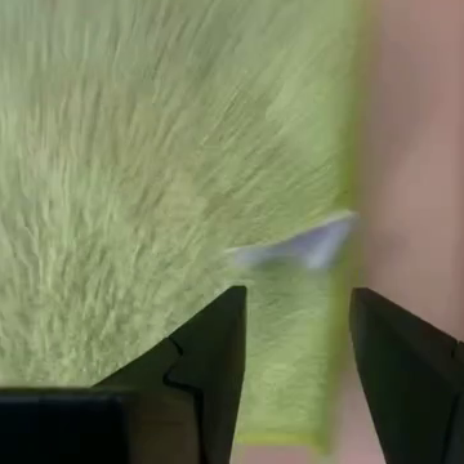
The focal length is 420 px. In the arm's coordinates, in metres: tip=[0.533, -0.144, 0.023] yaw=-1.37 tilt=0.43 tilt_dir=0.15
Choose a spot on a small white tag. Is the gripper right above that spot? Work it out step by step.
Small white tag: at (298, 245)
Where the gripper would land: (301, 304)
Error right in the image ≈ -0.002 m
Error up in the image ≈ 0.018 m
Image right, in the arm's axes = (cos(yaw), sin(yaw)) = (cos(-1.37), sin(-1.37)) = (0.199, -0.980)
Image up, in the arm's axes = (-sin(yaw), cos(yaw)) = (0.980, 0.199)
Move = error right × image right + error up × image up = -0.002 × (0.199, -0.980) + 0.018 × (0.980, 0.199) = (0.017, 0.006) m
Target = tip + move = (0.533, -0.144) + (0.017, 0.006) = (0.550, -0.138) m
Distance to move = √(0.017² + 0.006²) = 0.018 m
Lined up (within 0.02 m)? 0.018 < 0.02, so yes
